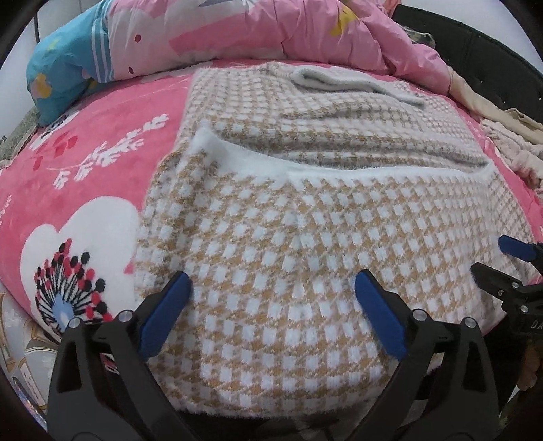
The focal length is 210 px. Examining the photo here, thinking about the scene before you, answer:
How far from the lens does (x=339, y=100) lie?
0.560 ft

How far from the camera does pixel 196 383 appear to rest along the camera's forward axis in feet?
0.253

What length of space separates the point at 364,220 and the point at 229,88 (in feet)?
0.581

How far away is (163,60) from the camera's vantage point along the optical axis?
337 millimetres

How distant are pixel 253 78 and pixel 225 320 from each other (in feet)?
0.748

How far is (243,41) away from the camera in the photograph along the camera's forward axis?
325mm

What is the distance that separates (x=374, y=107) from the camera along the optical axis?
0.558ft

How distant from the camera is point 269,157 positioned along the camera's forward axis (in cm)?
14.7

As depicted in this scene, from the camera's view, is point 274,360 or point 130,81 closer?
point 274,360

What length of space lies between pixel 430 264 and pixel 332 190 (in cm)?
8.1

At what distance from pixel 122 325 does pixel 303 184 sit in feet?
0.405

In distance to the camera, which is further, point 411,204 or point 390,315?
point 411,204

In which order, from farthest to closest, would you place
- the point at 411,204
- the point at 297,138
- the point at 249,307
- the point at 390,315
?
the point at 297,138 → the point at 411,204 → the point at 249,307 → the point at 390,315

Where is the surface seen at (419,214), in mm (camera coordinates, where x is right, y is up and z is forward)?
(99, 1, 116)

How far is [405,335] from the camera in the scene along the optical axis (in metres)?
0.057

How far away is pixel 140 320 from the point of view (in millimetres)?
63

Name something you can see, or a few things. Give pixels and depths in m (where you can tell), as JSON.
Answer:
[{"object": "sweater", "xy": [288, 257], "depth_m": 0.111}, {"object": "pink floral blanket", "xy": [85, 176]}]

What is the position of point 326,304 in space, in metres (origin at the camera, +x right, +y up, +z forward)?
(0.028, -0.045, 0.098)
